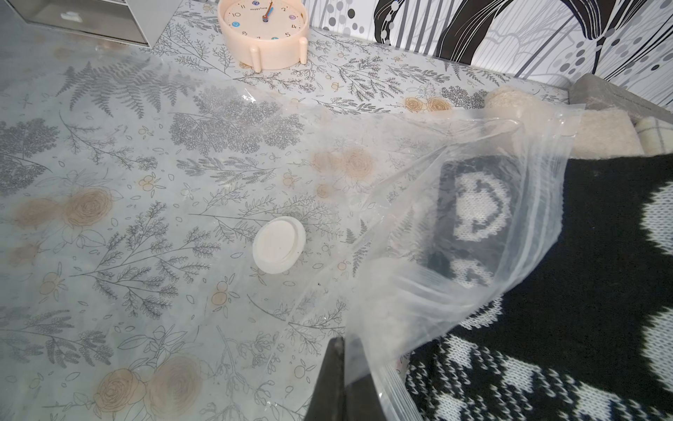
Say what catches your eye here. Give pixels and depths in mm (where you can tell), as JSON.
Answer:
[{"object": "valve disc", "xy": [278, 244], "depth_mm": 238}, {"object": "vacuum bag", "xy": [473, 255]}]

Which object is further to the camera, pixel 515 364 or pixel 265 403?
pixel 265 403

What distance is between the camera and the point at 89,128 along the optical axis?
26.6 cm

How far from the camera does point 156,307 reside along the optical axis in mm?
208

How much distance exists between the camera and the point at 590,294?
0.183 metres

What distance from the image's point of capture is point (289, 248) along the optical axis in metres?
0.237

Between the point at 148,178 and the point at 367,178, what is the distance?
242 mm

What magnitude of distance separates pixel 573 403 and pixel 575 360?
2.6cm

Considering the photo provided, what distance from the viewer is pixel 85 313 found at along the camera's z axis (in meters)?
0.199

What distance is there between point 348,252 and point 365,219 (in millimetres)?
42

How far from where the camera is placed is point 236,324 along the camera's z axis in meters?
0.211

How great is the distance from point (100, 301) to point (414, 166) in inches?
13.55

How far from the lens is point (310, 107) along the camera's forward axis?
1.067 feet

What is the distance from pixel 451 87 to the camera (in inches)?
15.18

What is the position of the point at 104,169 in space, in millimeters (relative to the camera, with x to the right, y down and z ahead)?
(-249, -41, 249)

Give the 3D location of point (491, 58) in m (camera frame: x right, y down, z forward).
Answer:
(0.279, -0.265, 0.438)

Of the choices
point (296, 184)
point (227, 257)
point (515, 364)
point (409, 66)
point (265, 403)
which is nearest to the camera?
point (515, 364)

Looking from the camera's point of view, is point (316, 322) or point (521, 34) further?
point (521, 34)
